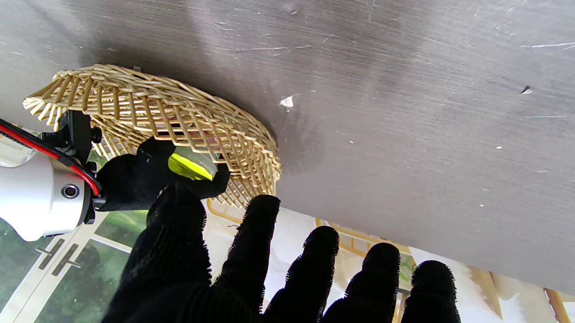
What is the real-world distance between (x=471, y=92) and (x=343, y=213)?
340 millimetres

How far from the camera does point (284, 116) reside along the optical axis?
254mm

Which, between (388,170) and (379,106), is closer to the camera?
(379,106)

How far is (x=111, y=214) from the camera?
61.5cm

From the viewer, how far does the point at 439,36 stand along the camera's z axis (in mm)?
137

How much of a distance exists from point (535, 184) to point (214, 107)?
0.310m

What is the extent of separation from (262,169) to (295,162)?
0.091 meters

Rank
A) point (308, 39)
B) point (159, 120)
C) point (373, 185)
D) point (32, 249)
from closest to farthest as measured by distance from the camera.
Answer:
1. point (308, 39)
2. point (159, 120)
3. point (373, 185)
4. point (32, 249)

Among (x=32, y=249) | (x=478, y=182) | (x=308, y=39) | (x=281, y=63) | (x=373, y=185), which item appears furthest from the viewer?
(x=32, y=249)

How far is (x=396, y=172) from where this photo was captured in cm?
28.2

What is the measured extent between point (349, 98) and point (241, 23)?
0.100 metres

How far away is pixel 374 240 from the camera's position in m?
0.567

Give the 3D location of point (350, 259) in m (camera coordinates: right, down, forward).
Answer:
(0.158, 0.202, 0.561)

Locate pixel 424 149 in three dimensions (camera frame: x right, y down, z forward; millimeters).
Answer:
(135, -21, 229)

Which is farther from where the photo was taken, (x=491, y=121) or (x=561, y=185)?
(x=561, y=185)

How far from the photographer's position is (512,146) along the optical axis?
19.2 centimetres

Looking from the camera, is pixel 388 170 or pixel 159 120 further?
pixel 388 170

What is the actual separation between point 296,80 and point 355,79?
48mm

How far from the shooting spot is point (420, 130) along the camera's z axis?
0.685 ft

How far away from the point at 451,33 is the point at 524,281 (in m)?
0.619

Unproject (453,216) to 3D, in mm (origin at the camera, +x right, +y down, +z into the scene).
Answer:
(235, 60, 332)

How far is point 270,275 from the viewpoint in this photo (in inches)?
21.41

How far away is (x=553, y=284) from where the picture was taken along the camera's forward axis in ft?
1.512
